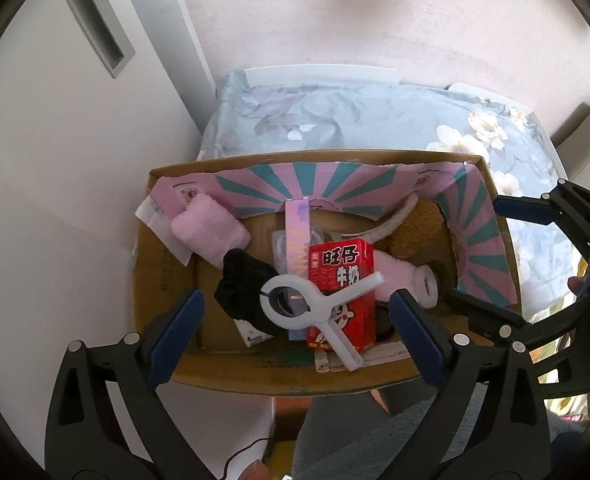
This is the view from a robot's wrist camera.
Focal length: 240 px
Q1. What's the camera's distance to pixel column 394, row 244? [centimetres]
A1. 23.4cm.

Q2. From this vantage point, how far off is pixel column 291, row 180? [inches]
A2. 8.2in.

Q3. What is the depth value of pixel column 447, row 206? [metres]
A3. 0.238m.

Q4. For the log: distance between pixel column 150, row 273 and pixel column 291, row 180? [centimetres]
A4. 15.6cm.

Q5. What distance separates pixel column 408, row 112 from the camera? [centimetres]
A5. 31.2cm.

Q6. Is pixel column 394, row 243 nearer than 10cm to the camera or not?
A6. No.

